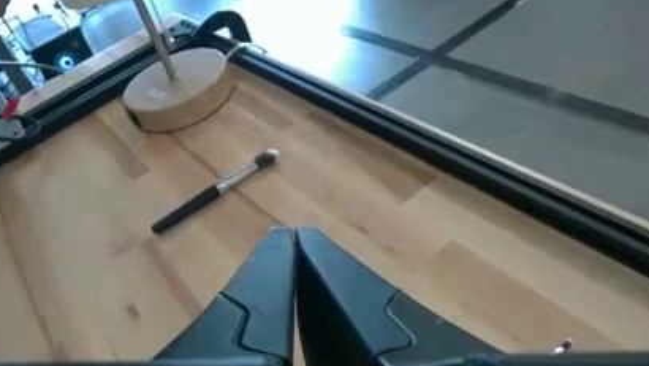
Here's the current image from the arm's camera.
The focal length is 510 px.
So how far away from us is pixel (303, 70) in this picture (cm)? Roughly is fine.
about 61 cm
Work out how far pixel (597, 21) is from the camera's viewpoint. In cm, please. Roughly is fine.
about 207 cm
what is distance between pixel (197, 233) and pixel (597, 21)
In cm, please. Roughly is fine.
about 208 cm
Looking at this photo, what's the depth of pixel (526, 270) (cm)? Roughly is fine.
about 36 cm
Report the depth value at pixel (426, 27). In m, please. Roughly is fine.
about 2.34 m
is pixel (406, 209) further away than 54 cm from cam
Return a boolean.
false
